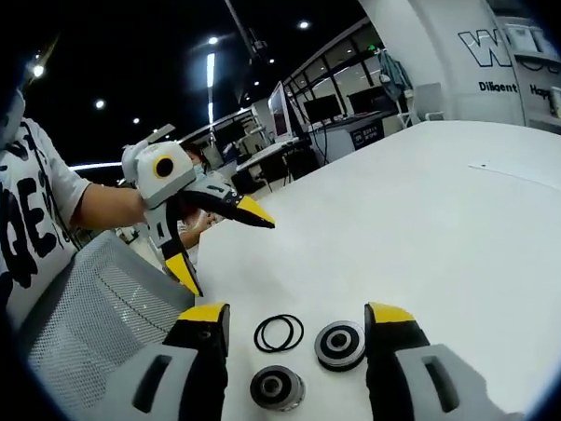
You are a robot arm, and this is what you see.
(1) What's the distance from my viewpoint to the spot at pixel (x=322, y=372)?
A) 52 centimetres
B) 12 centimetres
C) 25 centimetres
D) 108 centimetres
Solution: B
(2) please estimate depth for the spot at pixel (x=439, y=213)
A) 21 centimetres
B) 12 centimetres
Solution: A
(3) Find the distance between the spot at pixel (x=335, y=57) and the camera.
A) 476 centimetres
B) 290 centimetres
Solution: B
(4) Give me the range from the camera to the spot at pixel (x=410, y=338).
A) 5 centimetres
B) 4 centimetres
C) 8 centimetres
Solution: A
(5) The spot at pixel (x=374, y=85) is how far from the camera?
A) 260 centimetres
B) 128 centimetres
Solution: A
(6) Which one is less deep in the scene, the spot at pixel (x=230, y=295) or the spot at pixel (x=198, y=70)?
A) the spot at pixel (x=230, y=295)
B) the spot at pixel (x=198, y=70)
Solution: A
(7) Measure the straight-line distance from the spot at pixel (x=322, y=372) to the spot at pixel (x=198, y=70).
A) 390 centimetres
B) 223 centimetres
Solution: A
